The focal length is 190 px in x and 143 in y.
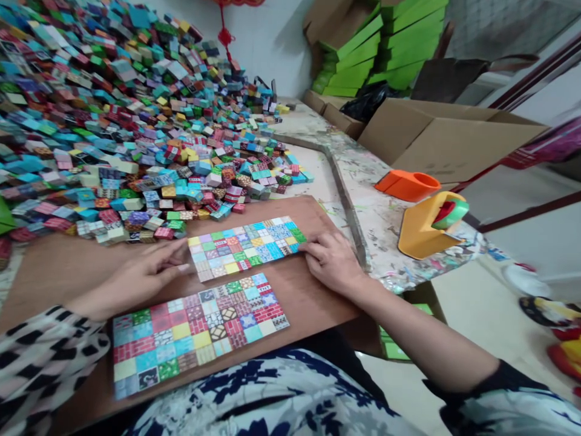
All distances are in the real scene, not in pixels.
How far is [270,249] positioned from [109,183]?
0.304m

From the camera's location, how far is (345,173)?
0.610 m

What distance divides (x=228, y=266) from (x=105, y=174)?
27.6 centimetres

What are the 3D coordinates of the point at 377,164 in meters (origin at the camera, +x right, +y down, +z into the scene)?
(0.300, -0.249, 0.704)

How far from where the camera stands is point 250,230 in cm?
35.8

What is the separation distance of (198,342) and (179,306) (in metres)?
0.063

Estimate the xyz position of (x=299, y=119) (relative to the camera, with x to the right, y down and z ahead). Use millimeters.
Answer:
(35, -559, 841)

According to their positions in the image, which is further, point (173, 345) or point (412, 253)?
point (412, 253)

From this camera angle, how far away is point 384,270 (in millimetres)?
393

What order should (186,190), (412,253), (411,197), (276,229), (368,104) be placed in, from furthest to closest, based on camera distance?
1. (368,104)
2. (411,197)
3. (412,253)
4. (276,229)
5. (186,190)

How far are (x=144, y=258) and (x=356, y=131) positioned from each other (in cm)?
93.0

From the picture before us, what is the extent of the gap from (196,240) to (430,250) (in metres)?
0.449

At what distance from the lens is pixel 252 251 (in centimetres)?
32.9

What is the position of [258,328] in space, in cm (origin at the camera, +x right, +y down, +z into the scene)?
(-4.4, 19.6, 25.2)

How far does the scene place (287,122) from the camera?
2.601 ft

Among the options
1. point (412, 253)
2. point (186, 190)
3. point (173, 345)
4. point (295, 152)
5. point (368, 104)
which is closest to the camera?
point (173, 345)

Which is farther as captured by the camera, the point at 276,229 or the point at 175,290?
the point at 276,229

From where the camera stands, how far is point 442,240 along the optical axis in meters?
0.390

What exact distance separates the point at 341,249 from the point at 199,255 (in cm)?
22.5

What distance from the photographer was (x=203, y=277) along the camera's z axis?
280 millimetres

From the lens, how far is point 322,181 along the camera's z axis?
556 millimetres

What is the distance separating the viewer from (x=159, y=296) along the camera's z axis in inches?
9.24

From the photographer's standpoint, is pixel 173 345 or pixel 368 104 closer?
pixel 173 345
